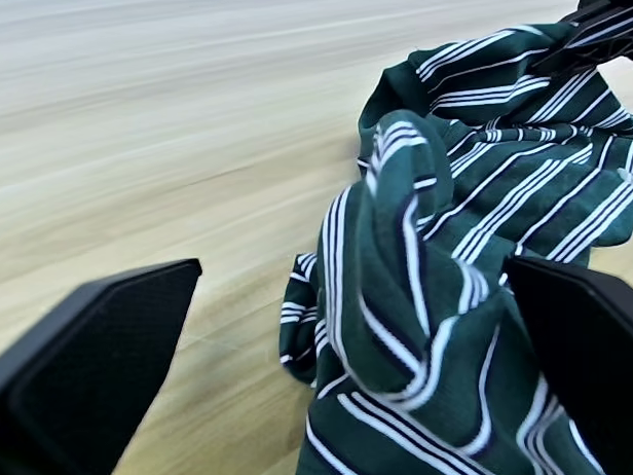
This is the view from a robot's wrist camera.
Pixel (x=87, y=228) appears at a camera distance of 17.5 centimeters.
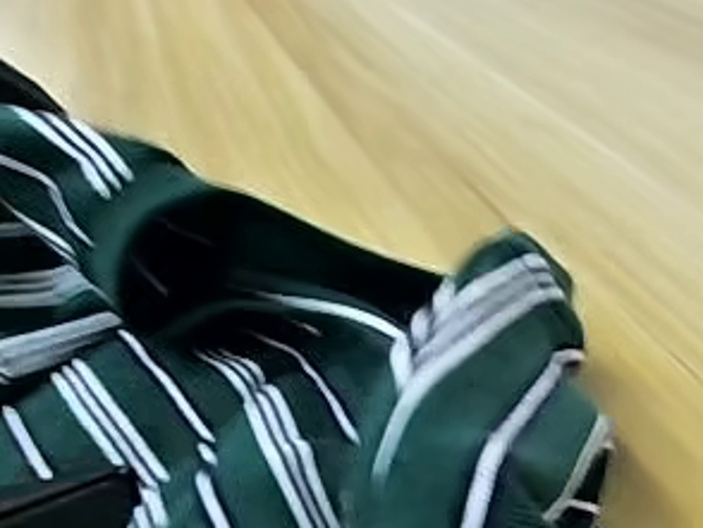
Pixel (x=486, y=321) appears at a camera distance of 13.7 centimeters.
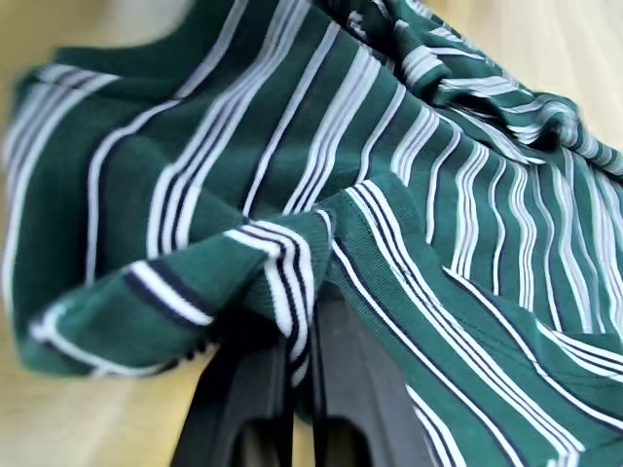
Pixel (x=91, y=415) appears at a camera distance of 10.0 centimeters.
